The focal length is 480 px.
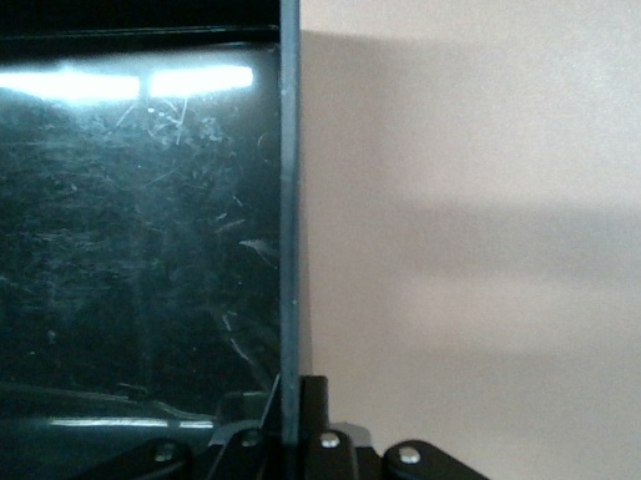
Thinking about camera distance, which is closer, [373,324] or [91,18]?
[91,18]

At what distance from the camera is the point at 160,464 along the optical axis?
0.355ft

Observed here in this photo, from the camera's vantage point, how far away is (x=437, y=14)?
18.7cm

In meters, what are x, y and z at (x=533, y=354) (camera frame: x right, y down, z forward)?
(0.095, 0.051, 0.213)

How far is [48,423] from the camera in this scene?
225mm

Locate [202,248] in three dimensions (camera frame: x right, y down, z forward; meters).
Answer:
(-0.050, 0.004, 0.206)

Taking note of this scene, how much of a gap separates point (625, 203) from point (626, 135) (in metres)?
0.03

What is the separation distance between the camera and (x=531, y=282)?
0.677ft

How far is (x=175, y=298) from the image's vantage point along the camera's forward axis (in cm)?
21.1

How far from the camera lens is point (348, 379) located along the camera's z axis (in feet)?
0.72

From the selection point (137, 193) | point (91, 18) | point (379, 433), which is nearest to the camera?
point (91, 18)

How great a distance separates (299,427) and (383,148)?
0.12 m

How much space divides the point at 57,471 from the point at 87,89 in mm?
175

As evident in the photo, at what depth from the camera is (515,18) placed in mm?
186

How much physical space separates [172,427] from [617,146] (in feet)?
0.75

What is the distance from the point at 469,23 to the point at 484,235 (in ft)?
0.28

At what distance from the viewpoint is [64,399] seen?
223 mm

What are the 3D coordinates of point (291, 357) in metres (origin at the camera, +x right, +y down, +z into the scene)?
(-0.007, 0.028, 0.115)

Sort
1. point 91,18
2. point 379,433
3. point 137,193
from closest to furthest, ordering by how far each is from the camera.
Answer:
1. point 91,18
2. point 137,193
3. point 379,433

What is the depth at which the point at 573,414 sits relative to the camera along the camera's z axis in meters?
0.22

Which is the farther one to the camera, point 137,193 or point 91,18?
point 137,193

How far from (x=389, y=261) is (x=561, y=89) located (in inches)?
3.91

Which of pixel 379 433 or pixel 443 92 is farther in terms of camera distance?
pixel 379 433
